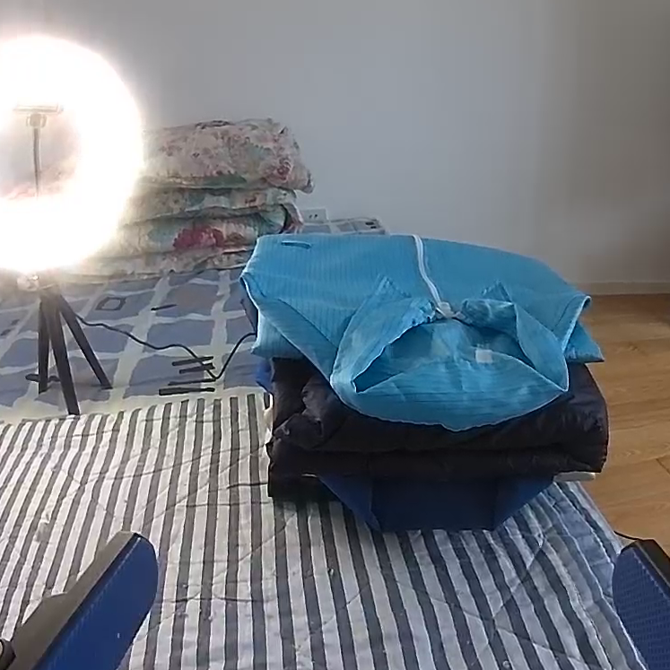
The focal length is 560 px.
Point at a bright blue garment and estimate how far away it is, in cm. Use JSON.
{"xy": [457, 337], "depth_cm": 52.6}
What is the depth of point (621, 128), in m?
1.721
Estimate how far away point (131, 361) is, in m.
0.846
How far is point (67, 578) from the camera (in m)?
0.446
